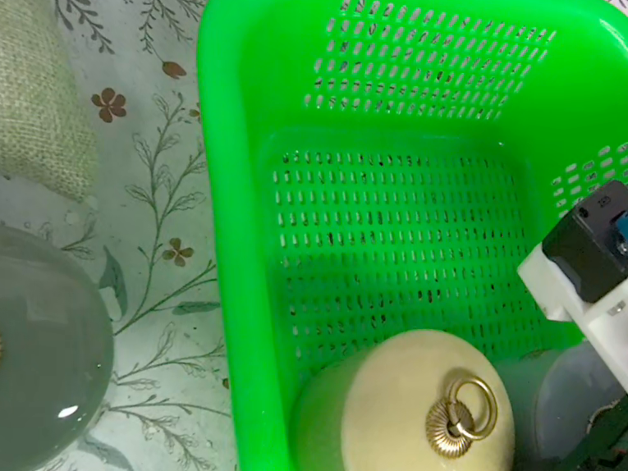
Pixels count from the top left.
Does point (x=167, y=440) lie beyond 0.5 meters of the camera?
no

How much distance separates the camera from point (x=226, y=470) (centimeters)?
approximately 26.9 centimeters

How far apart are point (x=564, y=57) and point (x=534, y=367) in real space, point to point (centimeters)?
approximately 16.5 centimeters

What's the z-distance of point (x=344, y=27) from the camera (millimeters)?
approximately 280 millimeters

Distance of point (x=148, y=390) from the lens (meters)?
approximately 0.272 meters

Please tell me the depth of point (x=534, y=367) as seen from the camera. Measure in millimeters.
approximately 252 millimeters

